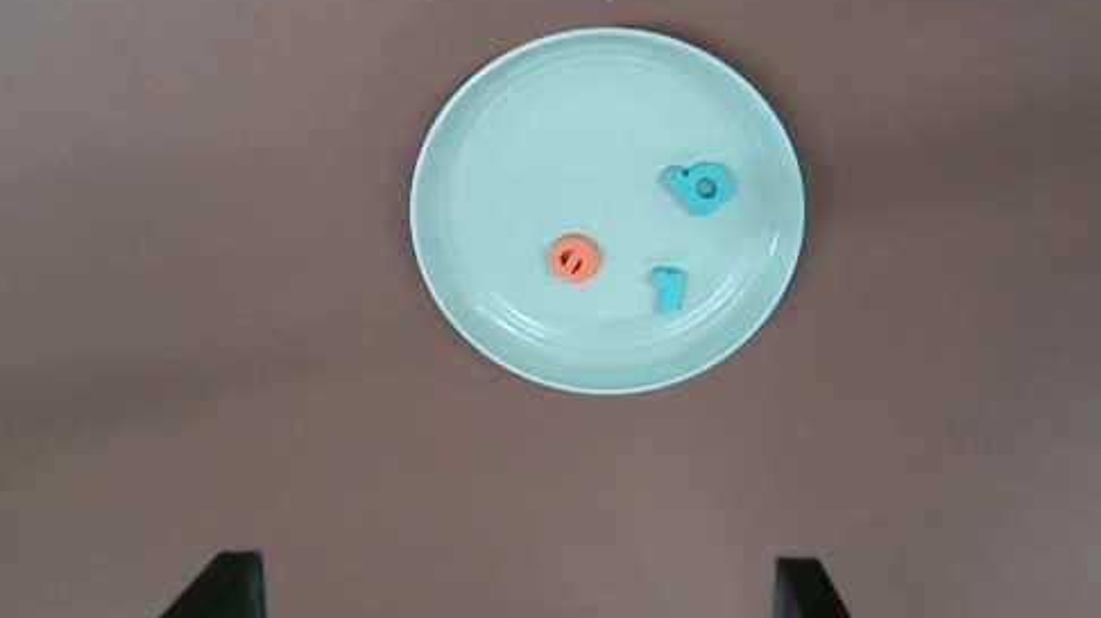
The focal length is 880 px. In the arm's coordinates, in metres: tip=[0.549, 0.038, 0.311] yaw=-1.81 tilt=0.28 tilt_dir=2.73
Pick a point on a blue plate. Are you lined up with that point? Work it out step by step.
Blue plate: at (558, 143)
Going straight down, the gripper lands at: (586, 147)
Gap right in the image ≈ -0.015 m
Gap up in the image ≈ 0.002 m
Image right, in the arm's axes = (cos(yaw), sin(yaw)) = (cos(-1.81), sin(-1.81)) = (-0.237, -0.972)
Image up, in the arm's axes = (-sin(yaw), cos(yaw)) = (0.972, -0.237)
Move = gap right × image right + gap up × image up = -0.015 × (-0.237, -0.972) + 0.002 × (0.972, -0.237) = (0.005, 0.014) m
Target = tip + move = (0.549, 0.038) + (0.005, 0.014) = (0.554, 0.052) m
Distance to move = √(0.005² + 0.014²) = 0.015 m
Lined up (within 0.02 m)? 0.015 < 0.02, so yes
